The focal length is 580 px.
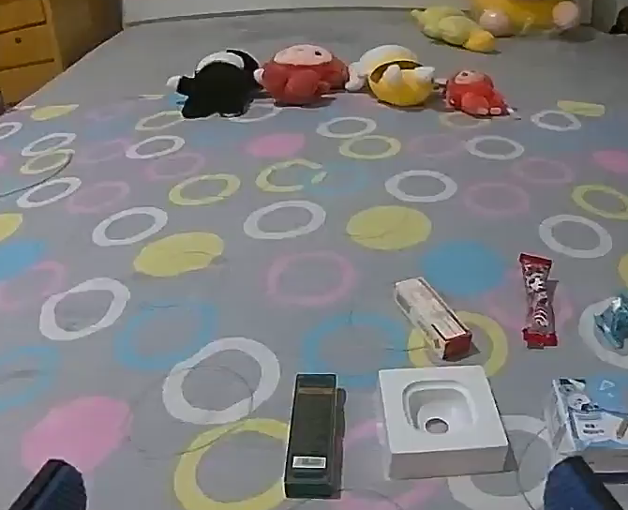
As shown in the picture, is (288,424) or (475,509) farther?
(288,424)

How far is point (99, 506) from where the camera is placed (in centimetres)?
40.1

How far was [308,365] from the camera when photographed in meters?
0.531

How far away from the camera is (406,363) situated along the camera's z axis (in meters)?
0.529

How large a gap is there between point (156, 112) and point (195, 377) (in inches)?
31.62

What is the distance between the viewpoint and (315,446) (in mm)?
428

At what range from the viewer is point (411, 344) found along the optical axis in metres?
0.548

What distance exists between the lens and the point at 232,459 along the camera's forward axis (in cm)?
43.9

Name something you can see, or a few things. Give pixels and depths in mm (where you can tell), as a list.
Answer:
- red wrapper [537, 298]: 564 mm
- dark green box [315, 436]: 436 mm
- white tray-like box [441, 422]
- red-white box [432, 317]: 549 mm
- blue wrapper [621, 319]: 530 mm
- blue-white carton [593, 427]: 393 mm

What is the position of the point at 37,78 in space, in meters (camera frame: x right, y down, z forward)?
(-0.971, -0.642, 1.807)

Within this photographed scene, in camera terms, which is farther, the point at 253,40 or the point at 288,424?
the point at 253,40

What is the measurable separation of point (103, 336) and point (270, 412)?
21.3 cm

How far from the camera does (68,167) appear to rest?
3.176 feet

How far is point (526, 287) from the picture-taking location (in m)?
0.617

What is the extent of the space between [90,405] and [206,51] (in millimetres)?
1336

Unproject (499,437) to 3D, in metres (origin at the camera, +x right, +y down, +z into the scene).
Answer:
(0.143, 0.138, 0.409)

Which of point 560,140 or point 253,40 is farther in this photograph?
point 253,40

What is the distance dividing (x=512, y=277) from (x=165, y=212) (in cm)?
47.6
